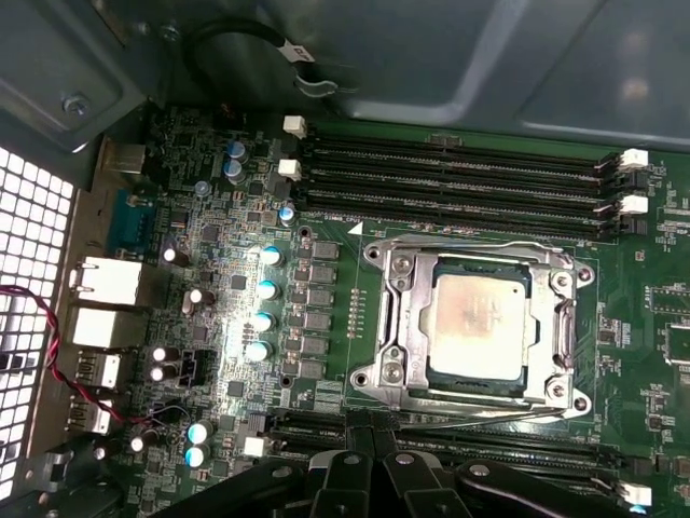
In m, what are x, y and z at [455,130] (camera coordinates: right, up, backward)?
(0.052, 0.064, -0.202)

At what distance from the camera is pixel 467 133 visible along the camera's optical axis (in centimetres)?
19.9

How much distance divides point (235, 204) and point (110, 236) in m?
0.055

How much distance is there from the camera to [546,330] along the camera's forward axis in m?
0.178

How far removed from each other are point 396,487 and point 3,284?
132 millimetres

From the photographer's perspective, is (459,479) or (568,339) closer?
(459,479)

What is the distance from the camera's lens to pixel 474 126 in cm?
19.7

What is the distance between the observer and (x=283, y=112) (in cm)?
20.3

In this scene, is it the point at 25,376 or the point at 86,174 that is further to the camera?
the point at 86,174

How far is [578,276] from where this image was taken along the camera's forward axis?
189 millimetres

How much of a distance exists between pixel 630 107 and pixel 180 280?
0.203 metres

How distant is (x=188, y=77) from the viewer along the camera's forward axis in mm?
175

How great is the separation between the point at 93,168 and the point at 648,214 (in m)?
0.241

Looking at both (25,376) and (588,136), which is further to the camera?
(588,136)

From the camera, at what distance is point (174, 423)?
182 millimetres

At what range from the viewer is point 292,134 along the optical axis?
0.199m

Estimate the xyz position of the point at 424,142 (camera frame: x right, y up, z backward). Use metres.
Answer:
(0.036, 0.056, -0.195)

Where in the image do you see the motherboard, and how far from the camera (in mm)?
(249, 325), 188 mm

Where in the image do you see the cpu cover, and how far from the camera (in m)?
(401, 325), 0.181 m
